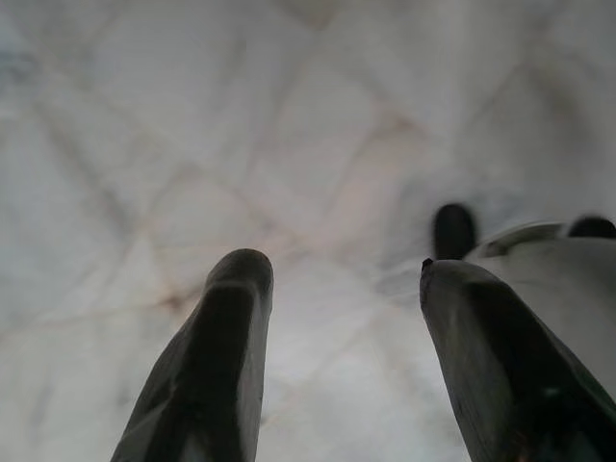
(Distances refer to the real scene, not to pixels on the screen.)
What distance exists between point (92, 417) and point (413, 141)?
80.8 cm

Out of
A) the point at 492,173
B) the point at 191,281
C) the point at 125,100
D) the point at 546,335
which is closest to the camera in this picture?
the point at 546,335

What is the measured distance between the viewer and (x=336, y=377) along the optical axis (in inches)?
26.59

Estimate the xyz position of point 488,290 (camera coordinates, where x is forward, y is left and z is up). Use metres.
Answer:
(0.075, -0.033, -0.012)

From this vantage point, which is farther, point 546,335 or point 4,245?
point 4,245

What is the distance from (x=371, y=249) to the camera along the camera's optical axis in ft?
2.13

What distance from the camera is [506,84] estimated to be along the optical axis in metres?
0.61

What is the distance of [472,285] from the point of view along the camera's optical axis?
0.253 feet

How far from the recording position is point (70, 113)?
2.585 ft

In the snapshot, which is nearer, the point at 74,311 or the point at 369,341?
the point at 369,341

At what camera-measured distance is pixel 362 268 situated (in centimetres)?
65.4

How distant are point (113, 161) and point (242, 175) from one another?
284 millimetres

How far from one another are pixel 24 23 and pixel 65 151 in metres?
0.28

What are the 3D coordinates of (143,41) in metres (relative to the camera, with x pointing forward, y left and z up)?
(0.788, 0.339, 0.376)

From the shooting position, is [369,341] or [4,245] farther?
[4,245]

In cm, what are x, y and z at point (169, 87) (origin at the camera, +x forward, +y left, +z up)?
(75.4, 27.4, 27.2)

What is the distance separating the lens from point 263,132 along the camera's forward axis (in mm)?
662

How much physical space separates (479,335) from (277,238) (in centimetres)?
60.5

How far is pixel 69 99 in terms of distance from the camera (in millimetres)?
791

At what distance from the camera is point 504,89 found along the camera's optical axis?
0.61 meters

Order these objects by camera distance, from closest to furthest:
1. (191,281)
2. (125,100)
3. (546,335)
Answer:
(546,335)
(191,281)
(125,100)

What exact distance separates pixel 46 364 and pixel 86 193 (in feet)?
1.17

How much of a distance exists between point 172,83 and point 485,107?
0.56 metres
